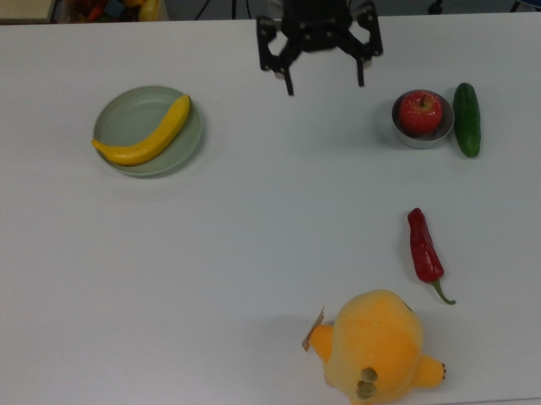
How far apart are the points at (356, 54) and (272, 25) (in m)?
0.11
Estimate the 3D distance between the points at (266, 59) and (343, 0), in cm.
12.0
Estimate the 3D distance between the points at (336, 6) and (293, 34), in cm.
6.7
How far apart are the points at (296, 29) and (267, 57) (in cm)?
5.1
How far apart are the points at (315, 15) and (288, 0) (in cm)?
3.2
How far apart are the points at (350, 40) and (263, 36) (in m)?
0.10
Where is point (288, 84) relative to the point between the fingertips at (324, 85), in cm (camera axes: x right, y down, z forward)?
-4.6, 0.3, -2.1
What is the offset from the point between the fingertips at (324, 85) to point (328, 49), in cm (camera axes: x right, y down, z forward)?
0.7, -3.3, -5.2
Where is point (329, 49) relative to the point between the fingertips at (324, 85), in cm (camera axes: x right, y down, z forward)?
0.8, -3.3, -5.2
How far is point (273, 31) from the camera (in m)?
0.59
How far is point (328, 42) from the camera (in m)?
0.60
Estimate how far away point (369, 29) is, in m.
0.59
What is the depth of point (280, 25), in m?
0.58
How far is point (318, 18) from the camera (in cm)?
54.5
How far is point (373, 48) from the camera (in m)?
0.61
